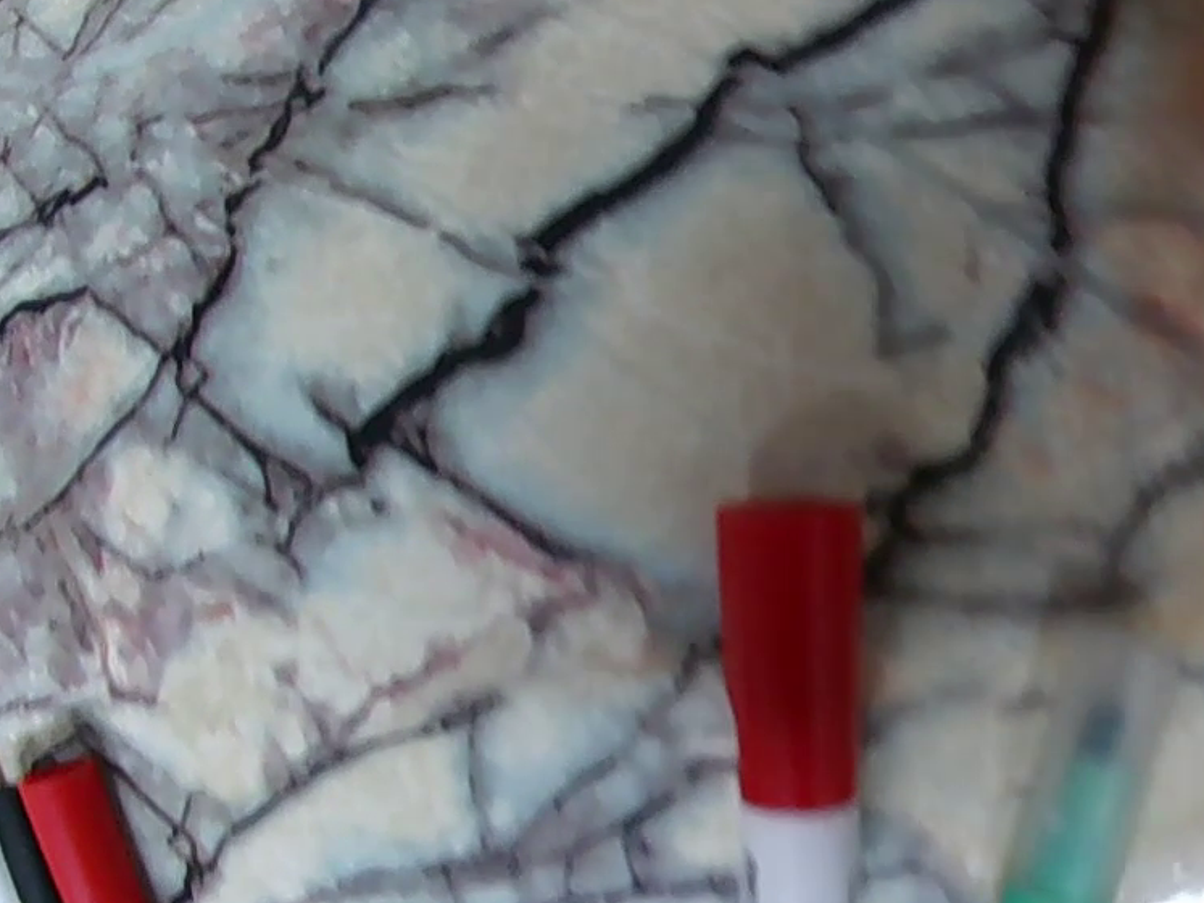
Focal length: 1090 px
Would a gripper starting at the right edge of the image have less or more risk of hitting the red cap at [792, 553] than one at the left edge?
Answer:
More.
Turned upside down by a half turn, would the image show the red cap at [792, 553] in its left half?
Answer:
Yes.
